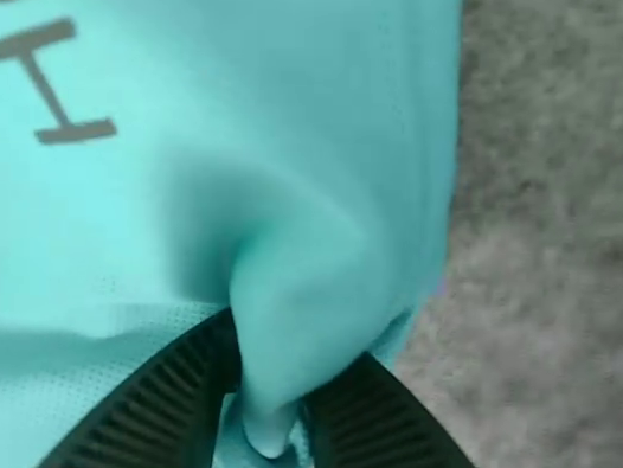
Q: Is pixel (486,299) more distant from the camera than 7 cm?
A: Yes.
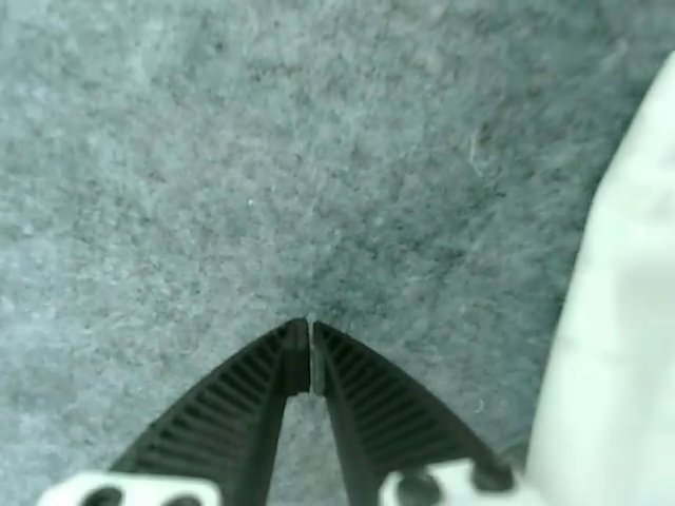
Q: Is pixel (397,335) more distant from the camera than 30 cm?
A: No.
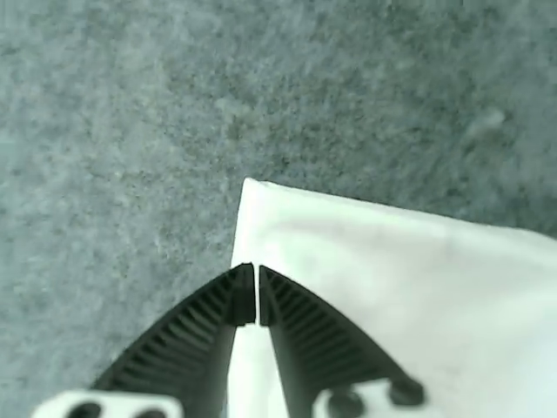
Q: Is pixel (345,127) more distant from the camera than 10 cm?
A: Yes.
